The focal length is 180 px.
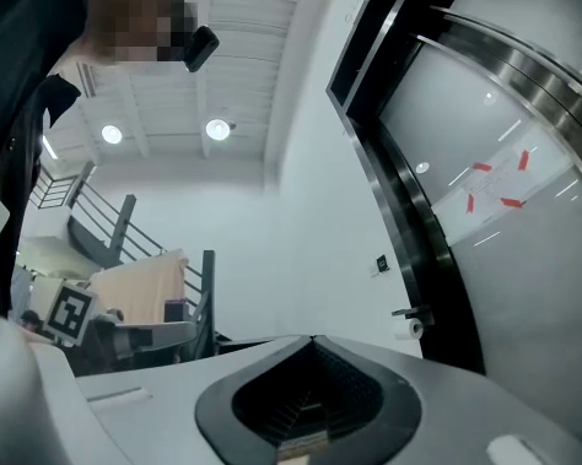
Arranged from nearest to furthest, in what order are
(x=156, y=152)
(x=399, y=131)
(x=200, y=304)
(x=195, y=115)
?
(x=399, y=131) → (x=200, y=304) → (x=195, y=115) → (x=156, y=152)

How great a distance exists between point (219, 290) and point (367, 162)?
11.471 ft

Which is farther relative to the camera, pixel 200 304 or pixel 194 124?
pixel 194 124

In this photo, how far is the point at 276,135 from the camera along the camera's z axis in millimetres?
4407

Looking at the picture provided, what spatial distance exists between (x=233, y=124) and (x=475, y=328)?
516.3 cm

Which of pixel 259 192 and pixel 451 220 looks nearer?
pixel 451 220

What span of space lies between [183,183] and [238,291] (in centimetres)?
324.9

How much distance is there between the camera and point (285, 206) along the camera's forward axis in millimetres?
3783

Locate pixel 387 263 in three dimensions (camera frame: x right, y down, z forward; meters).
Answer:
(0.552, 0.173, 0.968)

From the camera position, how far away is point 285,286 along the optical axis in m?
3.354

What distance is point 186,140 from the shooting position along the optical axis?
488.0 cm

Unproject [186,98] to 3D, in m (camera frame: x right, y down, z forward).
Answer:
(-2.682, -3.352, 3.887)

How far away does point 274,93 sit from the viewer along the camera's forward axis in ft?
12.451

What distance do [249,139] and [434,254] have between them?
5.329m

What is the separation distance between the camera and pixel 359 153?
3.934 ft

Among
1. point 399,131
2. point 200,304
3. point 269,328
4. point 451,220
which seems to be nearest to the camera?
point 451,220

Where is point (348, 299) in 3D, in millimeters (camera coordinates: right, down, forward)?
(451, 539, 1373)

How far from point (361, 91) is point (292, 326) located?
10.955ft

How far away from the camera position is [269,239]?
4.197 metres

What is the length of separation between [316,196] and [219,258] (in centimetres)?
265.5

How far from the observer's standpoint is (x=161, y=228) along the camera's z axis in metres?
3.909

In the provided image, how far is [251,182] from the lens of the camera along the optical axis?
4.957 m

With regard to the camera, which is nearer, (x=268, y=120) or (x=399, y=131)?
(x=399, y=131)
